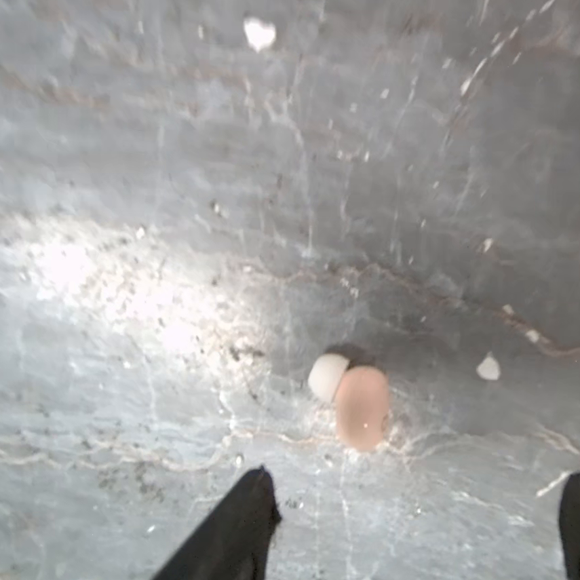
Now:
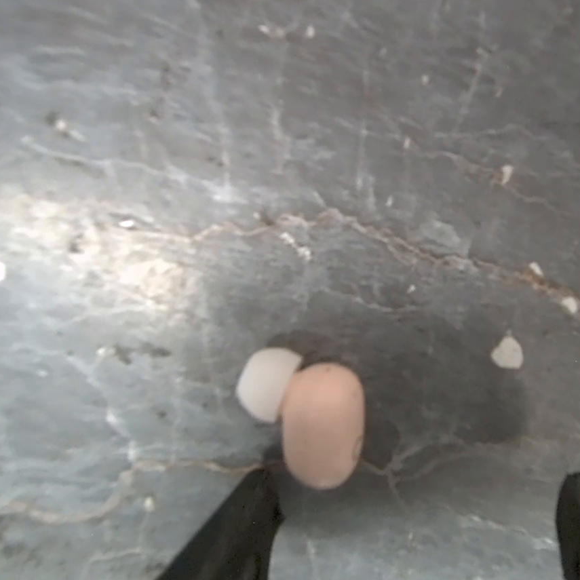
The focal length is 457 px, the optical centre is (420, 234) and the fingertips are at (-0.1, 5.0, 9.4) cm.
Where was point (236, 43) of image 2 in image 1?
[322, 163]
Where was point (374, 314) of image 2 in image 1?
[398, 335]
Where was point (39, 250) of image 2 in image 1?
[194, 283]
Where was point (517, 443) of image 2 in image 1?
[496, 437]
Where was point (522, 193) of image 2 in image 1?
[498, 258]
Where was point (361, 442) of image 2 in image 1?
[385, 427]
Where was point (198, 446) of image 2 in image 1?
[275, 422]
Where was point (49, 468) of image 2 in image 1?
[179, 430]
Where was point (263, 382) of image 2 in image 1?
[324, 377]
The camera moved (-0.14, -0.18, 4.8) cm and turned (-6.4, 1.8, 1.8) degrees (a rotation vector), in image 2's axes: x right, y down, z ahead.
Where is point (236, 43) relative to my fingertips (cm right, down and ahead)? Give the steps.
Same point in image 1: (322, 163)
Lens distortion: small
Without the rotation = (322, 163) rotated by (6.4, -1.8, -1.8) degrees = (301, 112)
Parallax in y = 112 - 43 = 69 px
Pixels from centre = 112 - 234 = -122 px
Depth = (focal length * move down - pixels from centre * move ahead) / parallax = (457 * (-0.18) - (-122) * 4.8) / 69 = (-82.26 - (-585.6)) / 69 = 503.34 / 69 = 7.3 cm
Right of the camera ≈ -2.9 cm
Down from the camera ≈ -2.9 cm
Offset = (right, down, depth) - fingertips = (-2.9, -2.9, 7.3) - (-0.1, 5.0, 9.4) = (-2.8, -7.9, -2.1) cm
Between the fingers? no
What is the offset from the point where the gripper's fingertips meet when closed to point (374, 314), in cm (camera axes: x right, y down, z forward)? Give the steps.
Same point in image 1: (398, 335)
Lens distortion: small, but non-square pixels can throw off triangulation
Depth ≈ 9.3 cm
Right of the camera = (x - centre x) * depth / focal length = (374 - 420) * 9.3 / 457 = -0.9 cm
Down from the camera = (y - centre y) * depth / focal length = (314 - 234) * 9.3 / 457 = 1.6 cm
Offset = (right, down, depth) - fingertips = (-0.9, 1.6, 9.3) - (-0.1, 5.0, 9.4) = (-0.8, -3.4, -0.1) cm
Between the fingers? no
